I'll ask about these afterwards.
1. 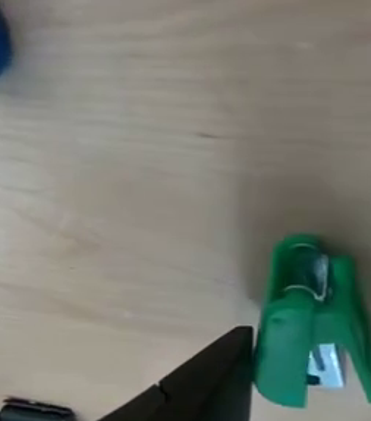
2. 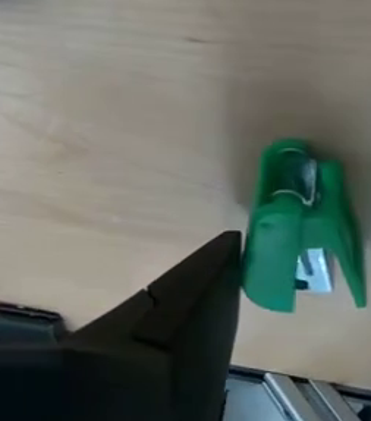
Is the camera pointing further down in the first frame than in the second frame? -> no
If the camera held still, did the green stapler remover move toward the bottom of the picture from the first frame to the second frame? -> no
